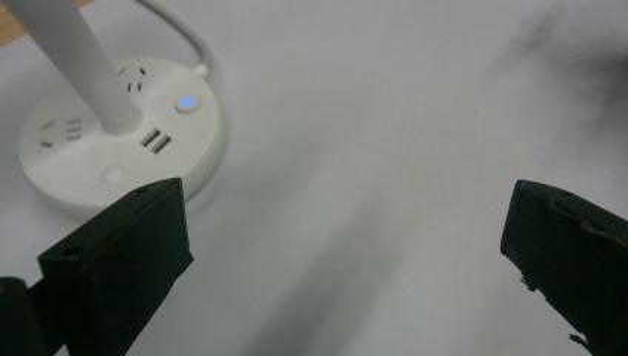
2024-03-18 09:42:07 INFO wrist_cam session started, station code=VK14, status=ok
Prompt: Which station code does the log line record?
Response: VK14

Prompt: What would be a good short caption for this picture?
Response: Gripper near a white round power base

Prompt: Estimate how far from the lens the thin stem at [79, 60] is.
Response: Roughly 14.8 centimeters.

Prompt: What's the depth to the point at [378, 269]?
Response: Roughly 19.5 centimeters.

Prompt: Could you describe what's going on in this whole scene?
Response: A white round base with power sockets, USB ports and a lit blue button sits on a pale surface, with a white post rising from it and a cable running off behind. Two dark gripper fingers reach in from the lower left and right edges. The rest of the surface is mostly bare, with soft shadows across it.

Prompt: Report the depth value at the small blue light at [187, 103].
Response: Roughly 20.6 centimeters.

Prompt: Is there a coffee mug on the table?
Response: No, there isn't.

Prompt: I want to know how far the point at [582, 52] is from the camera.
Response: Roughly 30.8 centimeters.

